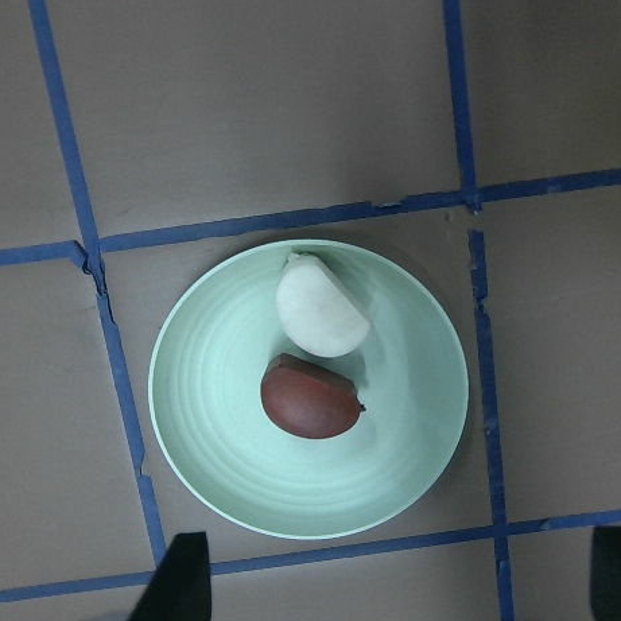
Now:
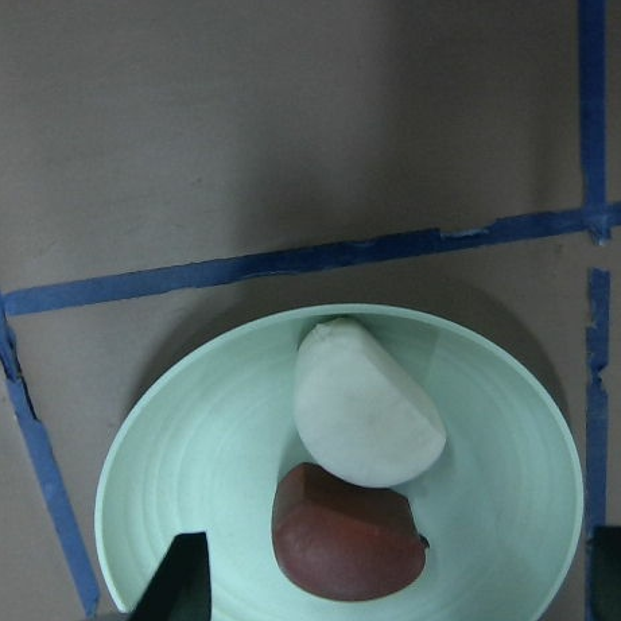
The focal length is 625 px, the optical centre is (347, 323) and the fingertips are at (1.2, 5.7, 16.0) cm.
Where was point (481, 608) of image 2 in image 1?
[408, 469]
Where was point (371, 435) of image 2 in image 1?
[321, 318]
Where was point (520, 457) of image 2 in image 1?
[428, 354]
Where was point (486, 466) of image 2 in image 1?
[407, 362]
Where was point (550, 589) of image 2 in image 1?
[452, 446]
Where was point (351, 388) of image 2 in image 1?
[309, 285]
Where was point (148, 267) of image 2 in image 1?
[189, 223]
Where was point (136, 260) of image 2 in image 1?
[182, 218]
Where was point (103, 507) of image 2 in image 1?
[154, 372]
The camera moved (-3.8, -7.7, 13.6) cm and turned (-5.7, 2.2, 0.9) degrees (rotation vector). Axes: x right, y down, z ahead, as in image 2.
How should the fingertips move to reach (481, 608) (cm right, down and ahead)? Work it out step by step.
In image 1: (408, 469)
Lens distortion: small
Without the rotation = (408, 469) rotated by (5.7, -2.2, -0.9) degrees = (385, 404)
Parallax in y = 404 − 608 = -204 px
Pixels from centre = 404 − 323 = 81 px
Depth = (focal length × move down − pixels from centre × move ahead) ÷ parallax = (625 × (-7.7) − 81 × 13.6) ÷ (-204) = (-4812.5 − 1101.6) ÷ (-204) = -5914.1 ÷ (-204) = 29.0 cm
Right of the camera = (x − centre x) × depth ÷ focal length = (481 − 347) × 29.0 ÷ 625 = 6.2 cm
Down from the camera = (y − centre y) × depth ÷ focal length = (608 − 323) × 29.0 ÷ 625 = 13.2 cm
Offset = (right, down, depth) − fingertips = (6.2, 13.2, 29.0) − (1.2, 5.7, 16.0) = (5.0, 7.5, 13.0) cm
Between the fingers? no
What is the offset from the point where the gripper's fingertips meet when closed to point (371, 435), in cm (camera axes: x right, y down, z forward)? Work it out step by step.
In image 1: (321, 318)
Lens distortion: small
Without the rotation = (321, 318) rotated by (5.7, -2.2, -0.9) degrees = (296, 256)
Parallax in y = 256 − 435 = -179 px
Pixels from centre = 256 − 323 = -67 px
Depth = (focal length × move down − pixels from centre × move ahead) ÷ parallax = (625 × (-7.7) − (-67) × 13.6) ÷ (-179) = (-4812.5 − (-911.2)) ÷ (-179) = -3901.3 ÷ (-179) = 21.8 cm
Right of the camera = (x − centre x) × depth ÷ focal length = (371 − 347) × 21.8 ÷ 625 = 0.8 cm
Down from the camera = (y − centre y) × depth ÷ focal length = (435 − 323) × 21.8 ÷ 625 = 3.9 cm
Offset = (right, down, depth) − fingertips = (0.8, 3.9, 21.8) − (1.2, 5.7, 16.0) = (-0.4, -1.8, 5.8) cm
Between the fingers? no
